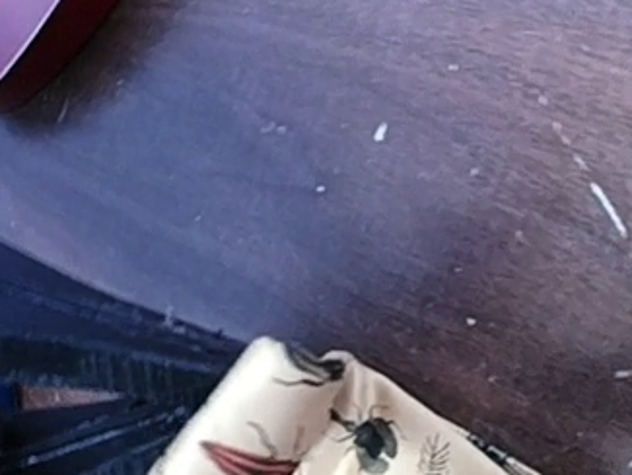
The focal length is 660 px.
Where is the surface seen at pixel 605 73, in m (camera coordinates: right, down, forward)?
(0.060, -0.033, 0.124)

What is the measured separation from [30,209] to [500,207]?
21.9 centimetres

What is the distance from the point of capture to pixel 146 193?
0.219 meters

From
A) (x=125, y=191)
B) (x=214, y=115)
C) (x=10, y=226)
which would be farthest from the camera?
(x=10, y=226)

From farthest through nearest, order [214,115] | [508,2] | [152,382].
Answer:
[214,115] > [508,2] > [152,382]

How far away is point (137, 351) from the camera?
0.352ft

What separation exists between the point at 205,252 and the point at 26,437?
0.083 metres

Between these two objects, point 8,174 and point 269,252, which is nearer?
point 269,252

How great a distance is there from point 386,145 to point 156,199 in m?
0.090

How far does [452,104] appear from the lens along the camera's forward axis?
14.8 cm

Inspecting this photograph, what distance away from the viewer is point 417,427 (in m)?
0.127

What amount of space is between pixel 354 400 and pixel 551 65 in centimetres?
8.1

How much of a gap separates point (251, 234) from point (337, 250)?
0.031 metres

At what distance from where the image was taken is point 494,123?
0.140 metres

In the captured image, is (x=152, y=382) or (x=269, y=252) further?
(x=269, y=252)

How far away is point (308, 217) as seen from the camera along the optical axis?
0.170 m

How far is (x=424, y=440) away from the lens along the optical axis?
12.5 centimetres

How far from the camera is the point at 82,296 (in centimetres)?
11.4

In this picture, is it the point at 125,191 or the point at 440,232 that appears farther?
the point at 125,191

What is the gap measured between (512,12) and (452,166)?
0.125 feet

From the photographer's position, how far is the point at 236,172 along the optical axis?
7.54 inches

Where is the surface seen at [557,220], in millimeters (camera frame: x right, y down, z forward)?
(48, -3, 127)

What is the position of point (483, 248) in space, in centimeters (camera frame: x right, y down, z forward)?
(3.5, 0.2, 13.7)
